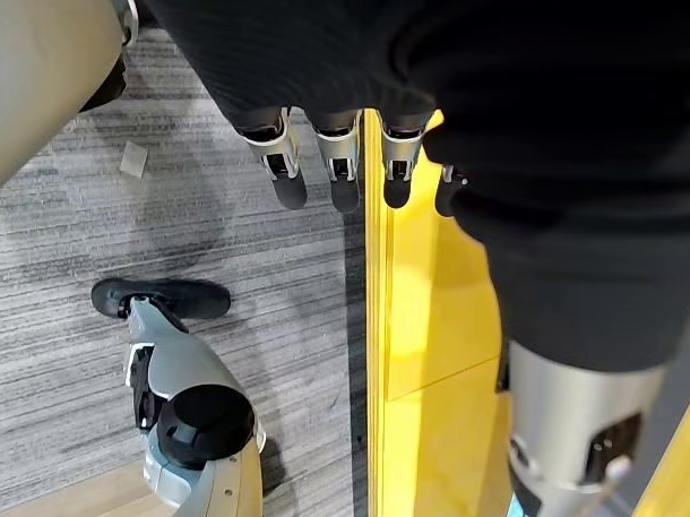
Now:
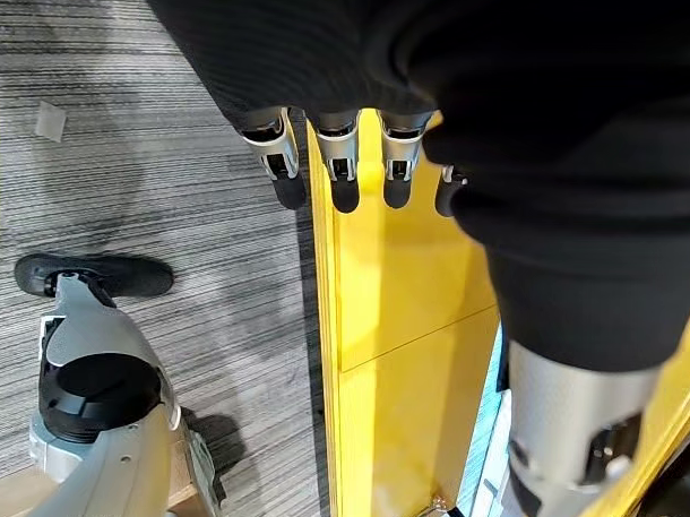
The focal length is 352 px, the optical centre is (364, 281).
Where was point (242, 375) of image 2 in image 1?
[286, 398]
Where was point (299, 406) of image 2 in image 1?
[339, 432]
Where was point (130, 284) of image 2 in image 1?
[193, 307]
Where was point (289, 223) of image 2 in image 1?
[337, 250]
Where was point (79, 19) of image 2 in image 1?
[164, 68]
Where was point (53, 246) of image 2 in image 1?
[127, 270]
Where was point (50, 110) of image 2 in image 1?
[134, 149]
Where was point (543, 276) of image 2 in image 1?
on the gripper
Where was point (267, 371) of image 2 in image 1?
[310, 395]
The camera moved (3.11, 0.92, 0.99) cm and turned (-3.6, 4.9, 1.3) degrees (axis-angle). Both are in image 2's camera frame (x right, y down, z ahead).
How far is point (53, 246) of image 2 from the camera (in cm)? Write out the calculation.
In image 1: (127, 270)
Lens distortion: small
Without the rotation = (127, 270) rotated by (3.6, -4.9, -1.3) degrees = (79, 252)
Shift in x = 79 - 53 = 26 px
Pixels from centre = 79 - 364 = -285 px
Depth = (focal length * move right - pixels from centre * move ahead) / shift = (352 * 3.11 - (-285) * 0.99) / 26 = (1094.72 - (-282.15)) / 26 = 1376.87 / 26 = 53.0 cm
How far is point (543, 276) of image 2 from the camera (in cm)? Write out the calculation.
In image 1: it moves with the camera, so can't triangulate
Depth ≈ 5.8 cm
